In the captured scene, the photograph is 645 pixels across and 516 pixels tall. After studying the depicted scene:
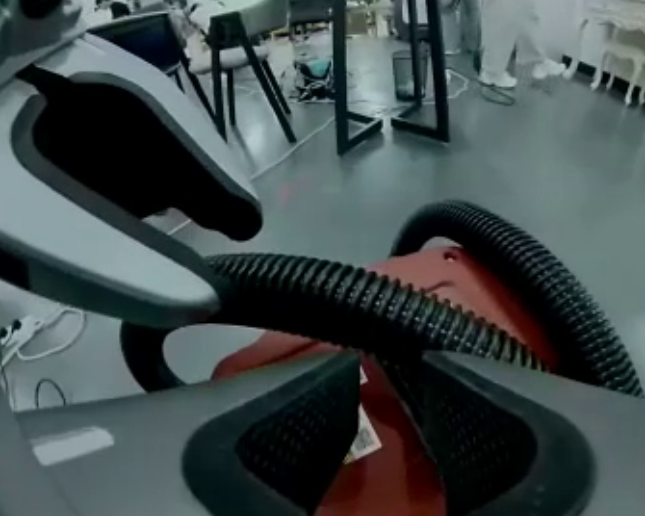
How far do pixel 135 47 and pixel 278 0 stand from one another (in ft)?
3.247

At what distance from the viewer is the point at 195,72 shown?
1.101 meters

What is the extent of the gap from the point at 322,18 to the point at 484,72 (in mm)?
2007

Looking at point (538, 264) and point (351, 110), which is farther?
point (351, 110)

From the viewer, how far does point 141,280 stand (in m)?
0.081

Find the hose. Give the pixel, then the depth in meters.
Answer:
(355,301), 0.125 meters

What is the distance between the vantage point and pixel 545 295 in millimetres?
149

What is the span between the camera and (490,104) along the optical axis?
137.1 cm

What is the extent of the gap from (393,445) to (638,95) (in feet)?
9.322

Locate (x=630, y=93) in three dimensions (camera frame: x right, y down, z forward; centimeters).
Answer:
(212.6, -109.8, 111.0)

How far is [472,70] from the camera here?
1855 millimetres

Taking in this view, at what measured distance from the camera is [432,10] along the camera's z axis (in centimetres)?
76.9

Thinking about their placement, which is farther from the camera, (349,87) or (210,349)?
(349,87)

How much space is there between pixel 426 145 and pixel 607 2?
1903 millimetres

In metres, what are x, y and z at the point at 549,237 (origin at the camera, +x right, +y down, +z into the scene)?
(0.677, -0.039, 0.710)

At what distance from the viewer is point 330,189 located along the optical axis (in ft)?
3.498

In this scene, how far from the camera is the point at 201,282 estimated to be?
0.092 metres

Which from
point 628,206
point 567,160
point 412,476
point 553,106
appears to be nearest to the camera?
point 412,476
